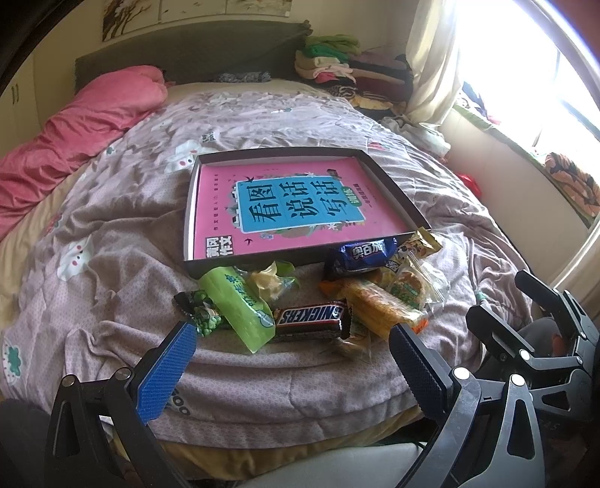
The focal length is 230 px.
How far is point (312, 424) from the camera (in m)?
0.157
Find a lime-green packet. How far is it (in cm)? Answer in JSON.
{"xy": [246, 312], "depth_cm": 18.3}
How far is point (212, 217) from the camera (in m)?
0.283
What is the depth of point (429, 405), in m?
0.062
